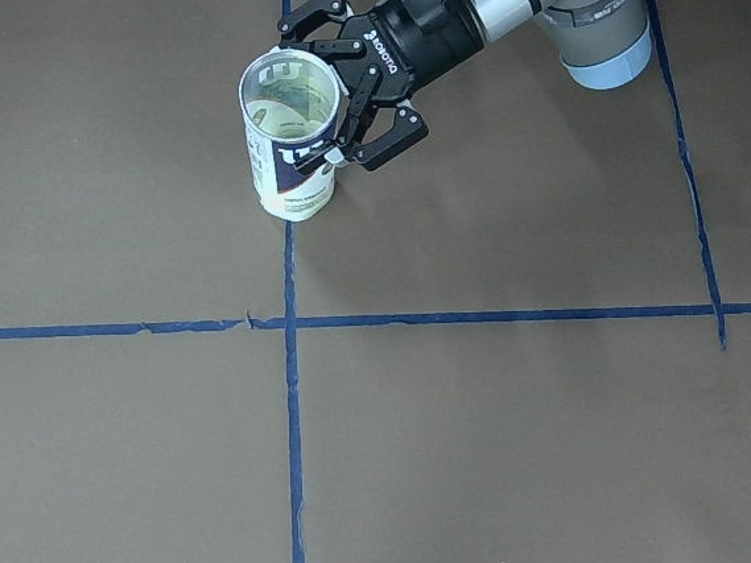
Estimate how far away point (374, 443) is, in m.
0.791
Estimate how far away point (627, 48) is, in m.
0.757
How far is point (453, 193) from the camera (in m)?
0.891
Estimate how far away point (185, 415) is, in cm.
79.7
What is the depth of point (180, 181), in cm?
88.6
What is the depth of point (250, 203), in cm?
87.8
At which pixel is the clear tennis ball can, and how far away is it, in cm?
(287, 92), 75.2 cm
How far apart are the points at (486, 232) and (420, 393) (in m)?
0.173
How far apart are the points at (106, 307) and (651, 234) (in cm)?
52.4
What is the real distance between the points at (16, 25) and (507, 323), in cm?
58.9
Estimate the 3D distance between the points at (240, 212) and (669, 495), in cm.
46.1
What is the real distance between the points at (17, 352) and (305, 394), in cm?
25.9
